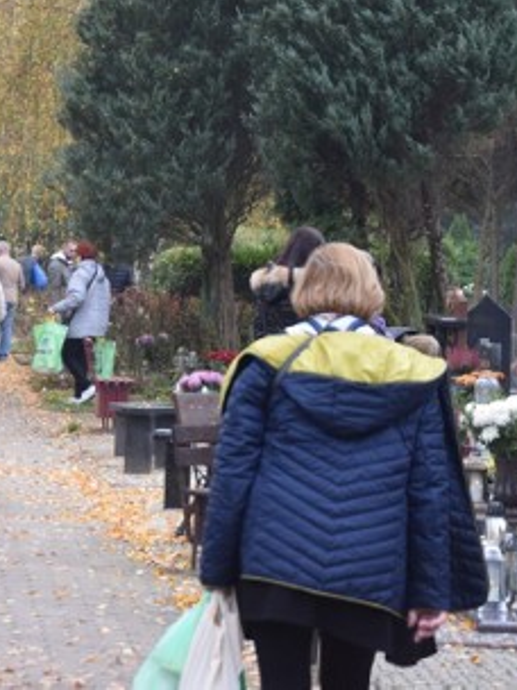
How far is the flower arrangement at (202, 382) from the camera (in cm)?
1544.5
